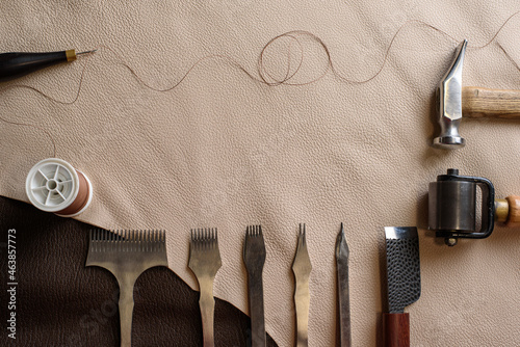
<question>Give your best guess for how wide the black textured tool head located at column 403, row 267 is. Use inches.</question>
<answer>1.2 in</answer>
<question>Give your best guess for how wide the white thread spool located at column 58, row 188 is. Use inches.</question>
<answer>1.7 in</answer>
<question>Which object, the hammer metal head located at column 451, row 104 or the black textured tool head located at column 403, row 267, has the longer longest side?</question>
<answer>the hammer metal head</answer>
